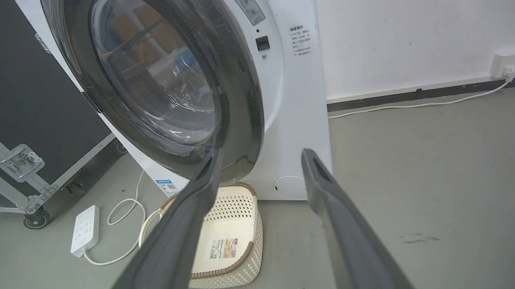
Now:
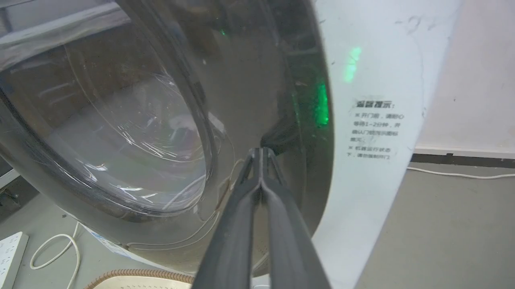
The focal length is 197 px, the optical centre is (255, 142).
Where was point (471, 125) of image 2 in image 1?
[430, 61]
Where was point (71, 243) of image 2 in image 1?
[135, 203]
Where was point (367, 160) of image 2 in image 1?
[302, 56]
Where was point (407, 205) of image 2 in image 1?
[386, 132]
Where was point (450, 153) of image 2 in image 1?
[419, 88]
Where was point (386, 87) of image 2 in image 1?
[298, 19]
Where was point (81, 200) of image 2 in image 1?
[161, 133]
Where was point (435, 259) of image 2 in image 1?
[407, 160]
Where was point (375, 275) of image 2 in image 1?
[361, 177]
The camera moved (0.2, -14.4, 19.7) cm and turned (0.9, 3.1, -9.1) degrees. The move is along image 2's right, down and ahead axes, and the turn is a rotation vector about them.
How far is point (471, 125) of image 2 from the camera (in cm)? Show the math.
Same point in image 1: (430, 61)
Lens distortion: too large to triangulate
Estimated depth ≈ 59.2 cm
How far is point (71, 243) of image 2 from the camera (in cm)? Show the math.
Same point in image 1: (135, 203)
Lens distortion: too large to triangulate
Estimated depth ≈ 63.2 cm
